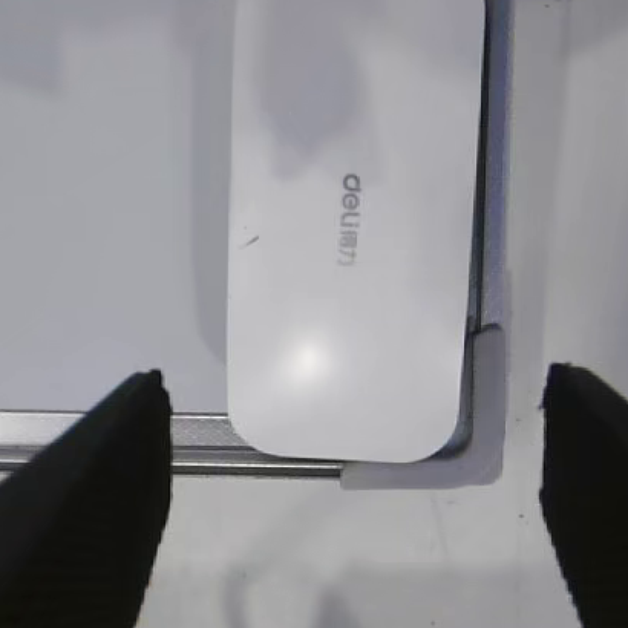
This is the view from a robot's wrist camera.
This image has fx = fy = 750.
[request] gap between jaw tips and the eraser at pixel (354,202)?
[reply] Around 7.5 centimetres to the eraser at pixel (354,202).
